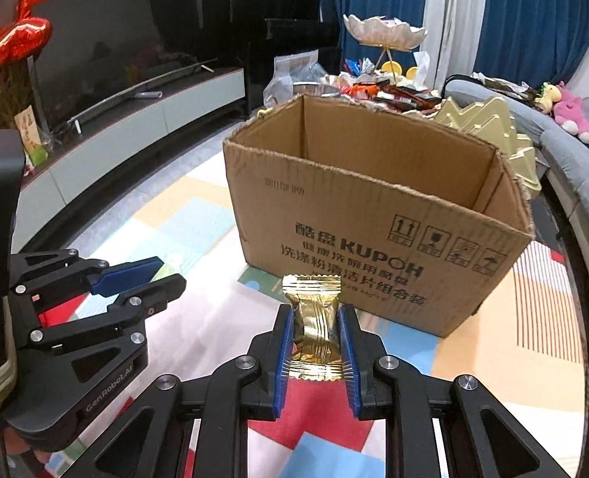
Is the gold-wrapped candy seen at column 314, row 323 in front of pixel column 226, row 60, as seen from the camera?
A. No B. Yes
B. Yes
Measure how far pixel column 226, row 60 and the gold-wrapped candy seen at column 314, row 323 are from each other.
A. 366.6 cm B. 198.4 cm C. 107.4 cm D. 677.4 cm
B. 198.4 cm
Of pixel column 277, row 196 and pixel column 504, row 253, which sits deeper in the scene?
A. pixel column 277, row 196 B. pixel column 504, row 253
A. pixel column 277, row 196
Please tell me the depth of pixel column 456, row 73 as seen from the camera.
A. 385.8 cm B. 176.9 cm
B. 176.9 cm
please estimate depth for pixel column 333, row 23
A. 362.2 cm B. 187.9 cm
B. 187.9 cm
